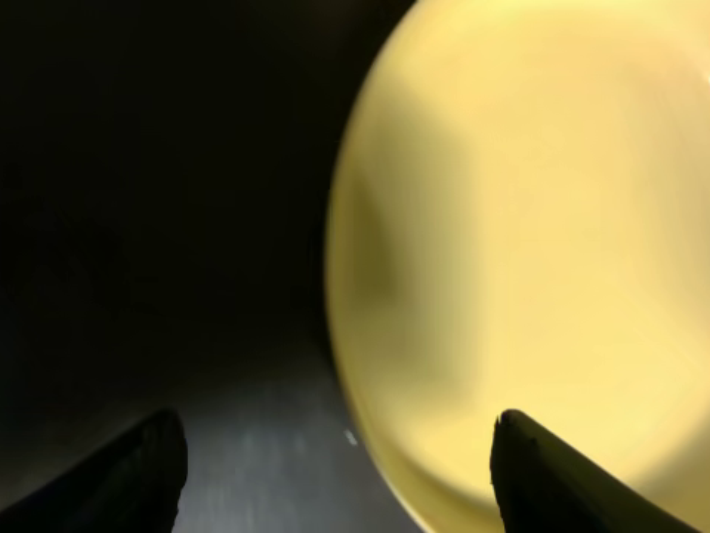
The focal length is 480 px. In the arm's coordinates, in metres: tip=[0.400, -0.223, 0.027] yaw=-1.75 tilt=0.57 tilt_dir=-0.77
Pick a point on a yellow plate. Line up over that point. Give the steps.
Yellow plate: pixel (564, 231)
Going straight down, the gripper lands at: (290, 398)
Error right in the picture: about 0.085 m
Error up in the picture: about 0.046 m
Picture right, in the arm's axes = (cos(yaw), sin(yaw)) = (cos(-1.75), sin(-1.75)) = (-0.178, -0.984)
Picture up, in the arm's axes = (-sin(yaw), cos(yaw)) = (0.984, -0.178)
Move = error right * picture right + error up * picture up = 0.085 * (-0.178, -0.984) + 0.046 * (0.984, -0.178) = (0.030, -0.092) m
Goal = tip + move = (0.400, -0.223) + (0.030, -0.092) = (0.430, -0.315) m
Distance to move = sqrt(0.030^2 + (-0.092)^2) = 0.097 m
Lined up before the move (within 0.02 m)? 0.097 >= 0.02, so no
